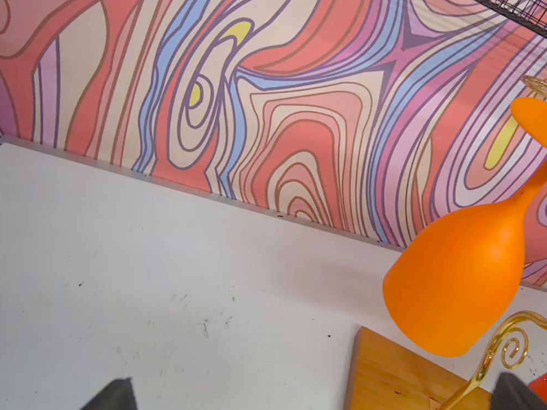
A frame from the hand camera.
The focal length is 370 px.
1. Which is more close to camera, the spot at pixel x=342, y=229 or the spot at pixel x=12, y=205? Answer in JSON.
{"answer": "spot at pixel x=12, y=205"}
2. Verify: the spot at pixel x=169, y=49 has smaller depth from the camera than the spot at pixel x=67, y=284. Answer in JSON.
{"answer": false}
3. Distance of the spot at pixel x=517, y=202 from the lens? Answer in meters. Answer in JSON.
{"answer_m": 0.229}
4. What's the camera depth reading for the spot at pixel x=386, y=142? Answer in meters. Answer in JSON.
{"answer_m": 0.570}
